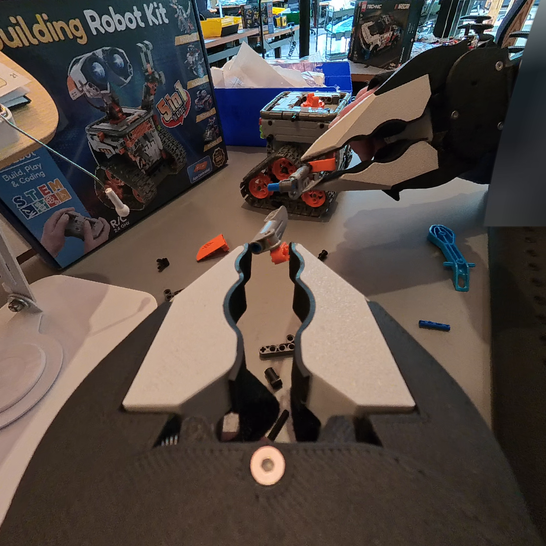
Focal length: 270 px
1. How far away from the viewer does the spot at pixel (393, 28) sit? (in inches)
52.8 in.
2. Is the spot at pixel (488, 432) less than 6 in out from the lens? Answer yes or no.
Yes.
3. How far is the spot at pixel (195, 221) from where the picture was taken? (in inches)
15.0 in.
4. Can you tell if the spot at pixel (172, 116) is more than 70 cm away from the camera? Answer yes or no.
No.
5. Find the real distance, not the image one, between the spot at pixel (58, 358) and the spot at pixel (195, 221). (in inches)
8.7 in.
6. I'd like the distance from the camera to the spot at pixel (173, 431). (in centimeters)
6.2 cm.
